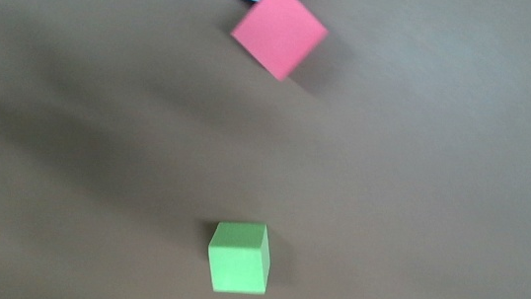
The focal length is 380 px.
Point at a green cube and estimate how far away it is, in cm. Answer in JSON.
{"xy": [239, 245], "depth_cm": 41.9}
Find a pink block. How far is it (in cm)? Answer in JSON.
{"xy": [278, 31], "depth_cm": 32.9}
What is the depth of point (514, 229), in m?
0.436
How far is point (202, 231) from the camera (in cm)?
48.1
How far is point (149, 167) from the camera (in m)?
0.456
